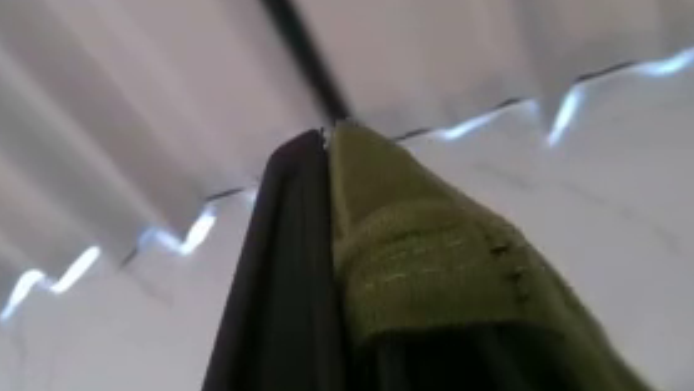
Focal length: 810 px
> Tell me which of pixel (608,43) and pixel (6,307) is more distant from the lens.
pixel (6,307)
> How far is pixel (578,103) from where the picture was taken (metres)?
around 1.59 metres
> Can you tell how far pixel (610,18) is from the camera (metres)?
around 1.49 metres
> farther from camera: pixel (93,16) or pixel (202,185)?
pixel (202,185)
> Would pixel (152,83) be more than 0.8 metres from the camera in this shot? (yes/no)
yes
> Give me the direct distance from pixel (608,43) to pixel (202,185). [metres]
around 0.86 metres
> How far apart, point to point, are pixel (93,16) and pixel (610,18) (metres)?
around 0.92 metres
